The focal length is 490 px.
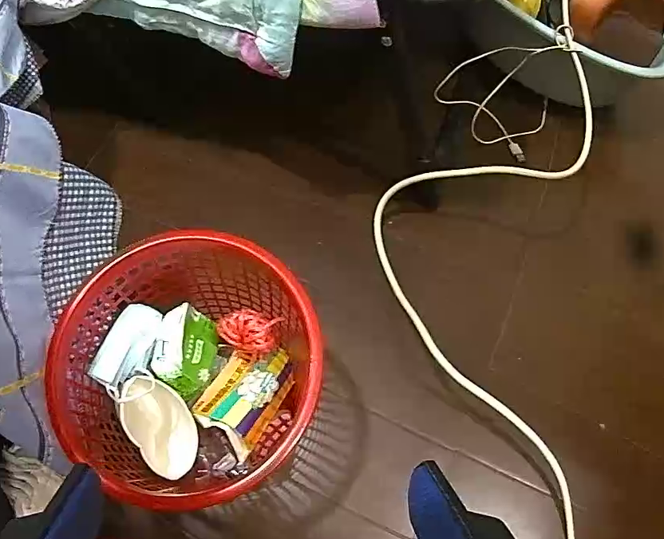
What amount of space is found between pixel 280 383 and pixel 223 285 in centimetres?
9.8

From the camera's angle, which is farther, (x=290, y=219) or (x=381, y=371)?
(x=290, y=219)

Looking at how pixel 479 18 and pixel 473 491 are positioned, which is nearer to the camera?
pixel 473 491

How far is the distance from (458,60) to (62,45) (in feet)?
1.920

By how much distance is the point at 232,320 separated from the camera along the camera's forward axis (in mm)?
383

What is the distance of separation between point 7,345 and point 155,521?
0.862ft

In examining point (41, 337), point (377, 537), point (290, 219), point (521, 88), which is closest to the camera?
point (41, 337)

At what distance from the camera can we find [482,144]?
63.2cm

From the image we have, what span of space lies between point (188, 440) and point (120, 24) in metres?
0.542

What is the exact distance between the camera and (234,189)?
604 mm

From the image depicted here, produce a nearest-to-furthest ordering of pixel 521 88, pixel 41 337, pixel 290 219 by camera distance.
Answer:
1. pixel 41 337
2. pixel 290 219
3. pixel 521 88

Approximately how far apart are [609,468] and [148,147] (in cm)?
70.5

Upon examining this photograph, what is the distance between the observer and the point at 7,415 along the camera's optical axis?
26.8 cm

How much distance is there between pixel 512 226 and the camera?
578mm

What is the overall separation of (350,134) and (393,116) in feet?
0.219

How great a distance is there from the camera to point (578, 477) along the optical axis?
453 mm

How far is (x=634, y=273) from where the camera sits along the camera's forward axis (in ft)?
1.816

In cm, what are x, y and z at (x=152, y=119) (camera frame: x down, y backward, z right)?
(-22.3, -65.2, -24.9)

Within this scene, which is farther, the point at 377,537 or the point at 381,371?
the point at 381,371

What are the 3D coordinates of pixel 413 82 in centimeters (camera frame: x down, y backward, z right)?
(-18.6, -46.0, 8.5)

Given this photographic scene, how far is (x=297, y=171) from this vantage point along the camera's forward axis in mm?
612

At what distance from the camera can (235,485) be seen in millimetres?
286

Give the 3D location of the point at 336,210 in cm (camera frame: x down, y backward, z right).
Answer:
(-7.1, -58.8, 0.6)
